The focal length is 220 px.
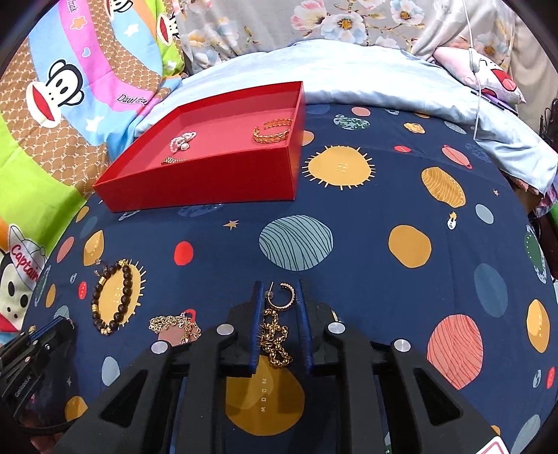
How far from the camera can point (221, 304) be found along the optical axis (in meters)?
0.130

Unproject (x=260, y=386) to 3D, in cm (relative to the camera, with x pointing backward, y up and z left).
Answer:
(-9.5, -8.1, 1.1)

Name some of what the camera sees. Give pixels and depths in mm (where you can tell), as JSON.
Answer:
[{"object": "gold bangle", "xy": [272, 131]}, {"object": "planet-print bedspread", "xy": [383, 210], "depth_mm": 156}, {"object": "gold chain", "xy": [275, 341]}, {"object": "gold hoop earring", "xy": [283, 299]}, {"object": "dark bead bracelet", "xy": [114, 297]}, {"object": "red tray", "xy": [209, 185], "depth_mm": 170}]

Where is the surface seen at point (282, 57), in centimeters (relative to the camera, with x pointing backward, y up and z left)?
(-69.3, 76.0, -1.0)

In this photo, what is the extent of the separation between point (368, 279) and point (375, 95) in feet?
1.043

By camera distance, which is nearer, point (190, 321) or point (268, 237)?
point (190, 321)

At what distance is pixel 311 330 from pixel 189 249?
0.122 metres

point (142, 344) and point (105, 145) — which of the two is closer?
point (142, 344)

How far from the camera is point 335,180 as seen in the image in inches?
7.25

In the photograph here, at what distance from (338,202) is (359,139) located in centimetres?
11.5

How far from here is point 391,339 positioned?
9.9 centimetres

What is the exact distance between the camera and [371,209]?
15.8cm

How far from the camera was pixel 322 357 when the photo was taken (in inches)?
2.49

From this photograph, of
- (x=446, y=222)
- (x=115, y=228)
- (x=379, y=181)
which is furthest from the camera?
(x=115, y=228)

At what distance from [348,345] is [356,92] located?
36.4cm

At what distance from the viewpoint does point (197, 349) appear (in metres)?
0.061

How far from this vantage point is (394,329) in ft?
0.333

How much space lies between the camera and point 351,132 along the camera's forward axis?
24.1cm
